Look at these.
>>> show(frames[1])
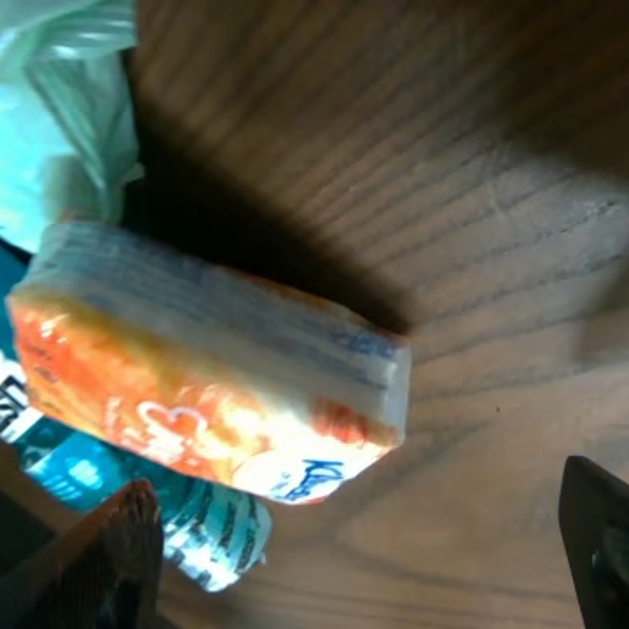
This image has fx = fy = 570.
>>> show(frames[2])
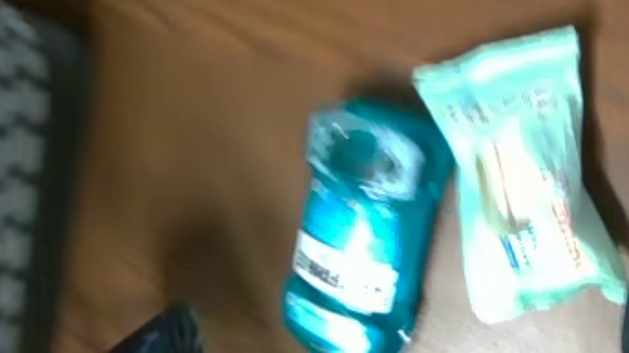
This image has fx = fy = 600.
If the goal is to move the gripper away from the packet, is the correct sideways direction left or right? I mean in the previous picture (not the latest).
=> right
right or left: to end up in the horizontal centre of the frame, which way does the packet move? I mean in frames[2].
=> left
